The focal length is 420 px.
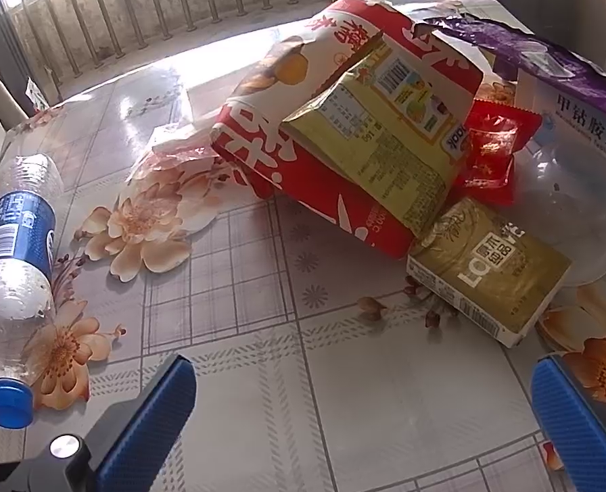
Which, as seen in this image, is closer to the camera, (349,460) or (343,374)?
(349,460)

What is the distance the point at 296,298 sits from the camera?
0.768 ft

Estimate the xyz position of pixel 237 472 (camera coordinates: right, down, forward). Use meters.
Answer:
(-0.034, 0.106, 0.174)

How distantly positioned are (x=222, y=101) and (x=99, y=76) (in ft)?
6.903

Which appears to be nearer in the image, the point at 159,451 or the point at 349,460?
the point at 159,451

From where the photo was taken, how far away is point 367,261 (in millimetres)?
241

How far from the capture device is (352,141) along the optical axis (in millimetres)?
214

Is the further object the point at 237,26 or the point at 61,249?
the point at 237,26

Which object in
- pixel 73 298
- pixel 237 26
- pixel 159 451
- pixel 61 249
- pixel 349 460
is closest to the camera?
pixel 159 451

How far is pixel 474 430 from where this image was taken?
16.4 centimetres

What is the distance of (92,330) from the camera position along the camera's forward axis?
0.248 m

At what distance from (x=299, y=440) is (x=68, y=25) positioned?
250.7 cm

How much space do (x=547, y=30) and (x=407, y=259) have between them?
1.276 m

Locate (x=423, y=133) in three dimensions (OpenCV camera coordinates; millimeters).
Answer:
(69, -66, 229)

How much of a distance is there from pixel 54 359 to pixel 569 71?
14.95 inches

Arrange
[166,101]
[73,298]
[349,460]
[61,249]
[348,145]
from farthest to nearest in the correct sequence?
[166,101] → [61,249] → [73,298] → [348,145] → [349,460]

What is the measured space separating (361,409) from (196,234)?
165 mm

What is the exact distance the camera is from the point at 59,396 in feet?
0.718

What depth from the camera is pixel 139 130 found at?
0.401 metres

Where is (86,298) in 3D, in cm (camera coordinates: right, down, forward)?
(-15.6, 3.6, 26.8)

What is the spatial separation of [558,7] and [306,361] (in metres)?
1.378

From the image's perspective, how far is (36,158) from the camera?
1.009 ft

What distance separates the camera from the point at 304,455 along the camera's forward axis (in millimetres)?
174
